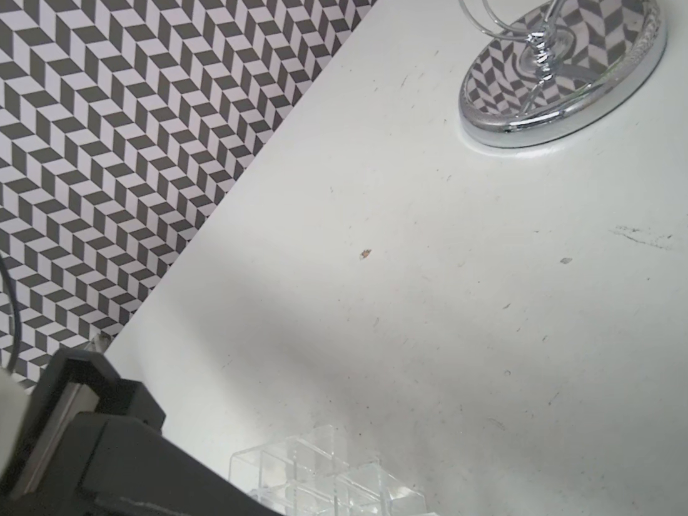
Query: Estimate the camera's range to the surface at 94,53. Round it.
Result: 20 in
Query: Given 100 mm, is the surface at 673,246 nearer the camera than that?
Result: Nope
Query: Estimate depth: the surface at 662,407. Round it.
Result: 9 in
